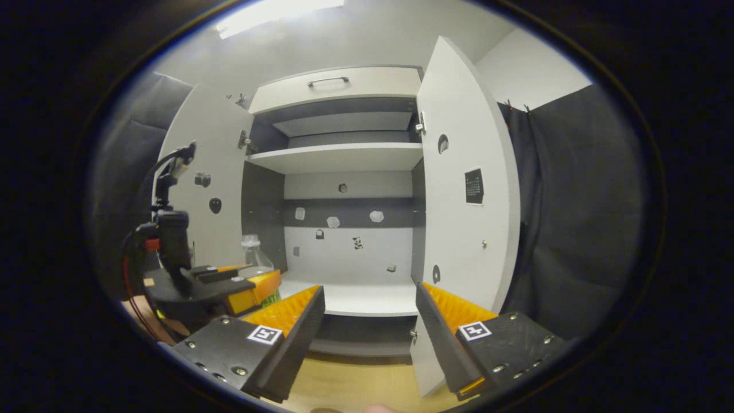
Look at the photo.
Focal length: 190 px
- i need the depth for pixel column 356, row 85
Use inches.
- Roughly 15.0 inches
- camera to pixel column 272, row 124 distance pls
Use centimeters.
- Roughly 50.5 centimeters
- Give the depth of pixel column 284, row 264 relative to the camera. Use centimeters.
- Roughly 67.9 centimeters
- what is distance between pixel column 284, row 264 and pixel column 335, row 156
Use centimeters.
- Roughly 53.5 centimeters
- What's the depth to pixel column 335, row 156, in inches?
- Roughly 18.3 inches
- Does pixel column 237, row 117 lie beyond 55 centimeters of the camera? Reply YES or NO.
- NO
